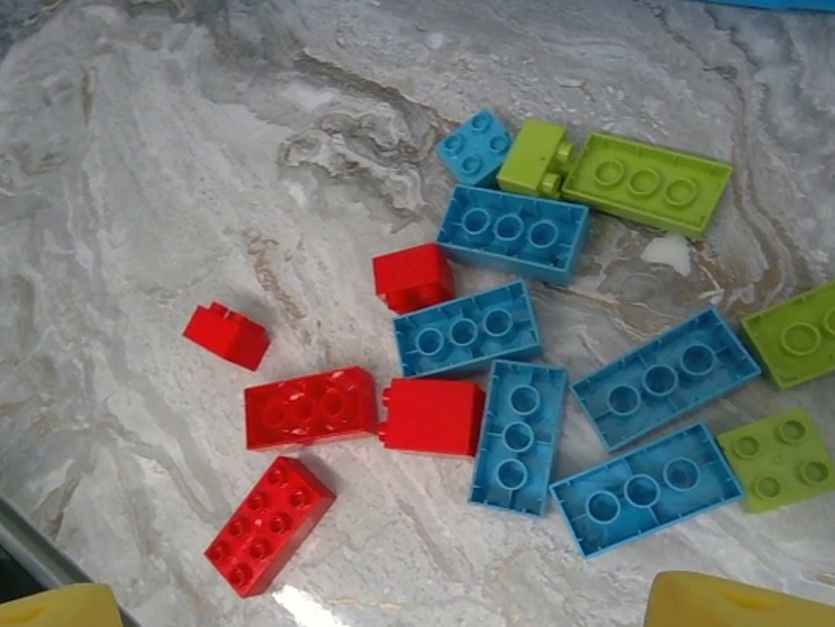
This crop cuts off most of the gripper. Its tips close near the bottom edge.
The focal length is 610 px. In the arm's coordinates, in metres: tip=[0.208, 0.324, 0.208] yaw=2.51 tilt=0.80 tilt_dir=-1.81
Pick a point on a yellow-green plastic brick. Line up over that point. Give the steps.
Yellow-green plastic brick: pixel (813, 335)
Going straight down, the gripper lands at: (545, 569)
Offset right in the image: about 0.112 m
Offset up in the image: about 0.086 m
Image right, in the arm's axes = (cos(yaw), sin(yaw)) = (cos(2.51), sin(2.51)) = (-0.807, 0.590)
Image up, in the arm's axes = (-sin(yaw), cos(yaw)) = (-0.590, -0.807)
Move = offset right * image right + offset up * image up = 0.112 * (-0.807, 0.590) + 0.086 * (-0.590, -0.807) = (-0.141, -0.003) m
Goal = tip + move = (0.208, 0.324) + (-0.141, -0.003) = (0.067, 0.321) m
Distance to move = sqrt((-0.141)^2 + (-0.003)^2) = 0.141 m
Lined up before moving (within 0.02 m)? 0.141 >= 0.02, so no
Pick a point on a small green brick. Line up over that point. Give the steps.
Small green brick: pixel (777, 457)
Going straight down, the gripper lands at: (545, 569)
Offset right in the image: about 0.090 m
Offset up in the image: about 0.039 m
Image right, in the arm's axes = (cos(yaw), sin(yaw)) = (cos(2.51), sin(2.51)) = (-0.807, 0.590)
Image up, in the arm's axes = (-sin(yaw), cos(yaw)) = (-0.590, -0.807)
Move = offset right * image right + offset up * image up = 0.090 * (-0.807, 0.590) + 0.039 * (-0.590, -0.807) = (-0.096, 0.022) m
Goal = tip + move = (0.208, 0.324) + (-0.096, 0.022) = (0.112, 0.346) m
Distance to move = sqrt((-0.096)^2 + 0.022^2) = 0.098 m
Lined up before moving (within 0.02 m)? 0.098 >= 0.02, so no
